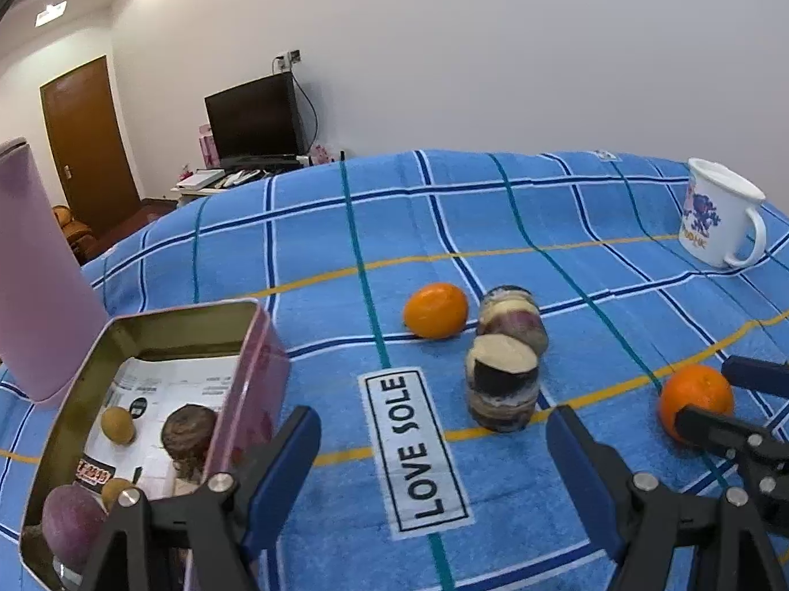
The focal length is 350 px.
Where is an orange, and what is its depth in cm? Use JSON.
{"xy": [435, 309], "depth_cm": 21.3}
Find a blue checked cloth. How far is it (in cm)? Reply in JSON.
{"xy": [557, 224], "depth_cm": 32.7}
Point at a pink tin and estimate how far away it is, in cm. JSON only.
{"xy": [252, 379], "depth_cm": 15.7}
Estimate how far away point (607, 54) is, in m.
0.809
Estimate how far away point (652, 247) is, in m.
0.311
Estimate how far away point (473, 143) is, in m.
1.251
